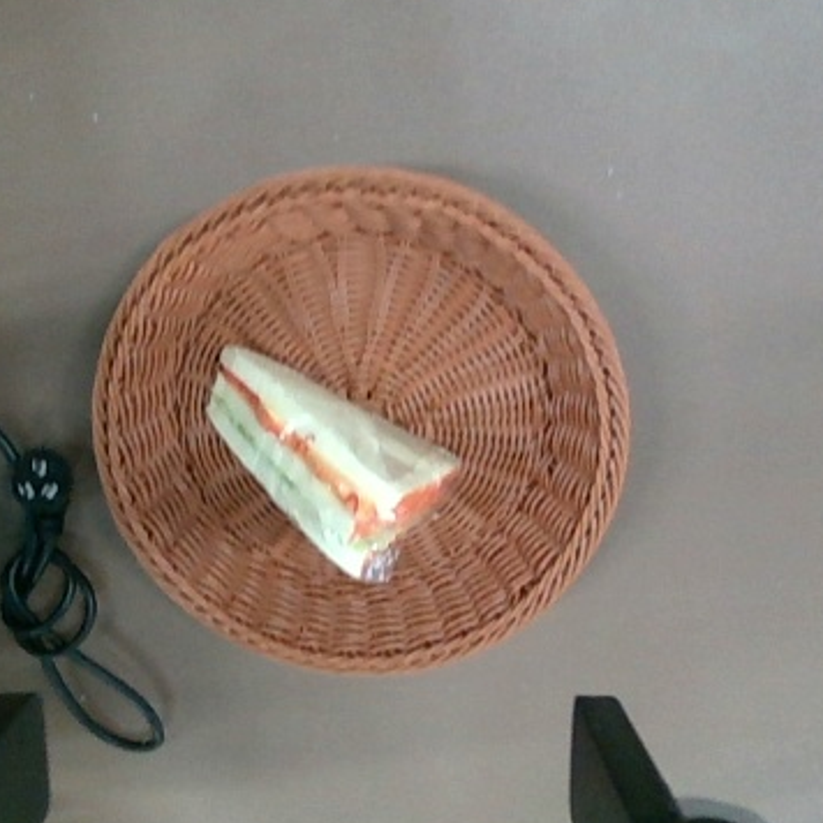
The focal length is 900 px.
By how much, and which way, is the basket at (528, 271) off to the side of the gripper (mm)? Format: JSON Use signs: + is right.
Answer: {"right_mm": 89}
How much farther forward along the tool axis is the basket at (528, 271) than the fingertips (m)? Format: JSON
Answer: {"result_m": 0.318}
